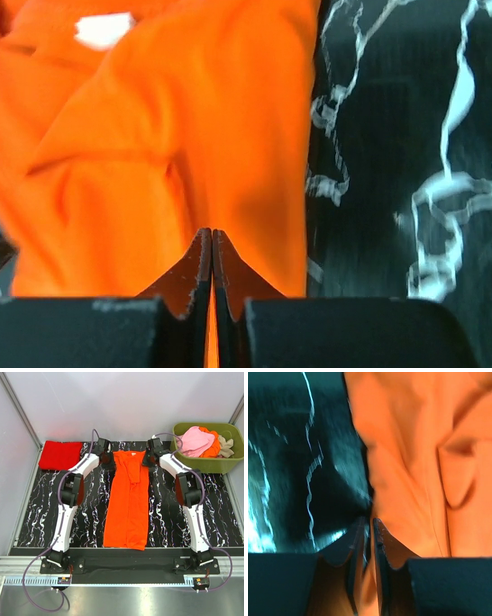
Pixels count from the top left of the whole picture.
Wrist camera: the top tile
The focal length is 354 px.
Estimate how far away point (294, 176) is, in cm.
14.7
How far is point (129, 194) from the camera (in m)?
0.18
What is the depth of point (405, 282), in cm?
14.4
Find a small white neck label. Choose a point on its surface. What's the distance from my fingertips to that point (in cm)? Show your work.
Where the fingertips would meet: pixel (210, 237), depth ~ 14.9 cm
Small white neck label: pixel (104, 29), depth ~ 16.6 cm
Ahead = object depth - fingertip depth = 16.6 - 14.9 = 1.7 cm
Right of the fingertips ~ -5.1 cm
Down from the fingertips ~ -9.6 cm
Distance = sqrt(ahead**2 + right**2 + down**2) = sqrt(1.7**2 + (-5.1)**2 + (-9.6)**2) = 11.0 cm
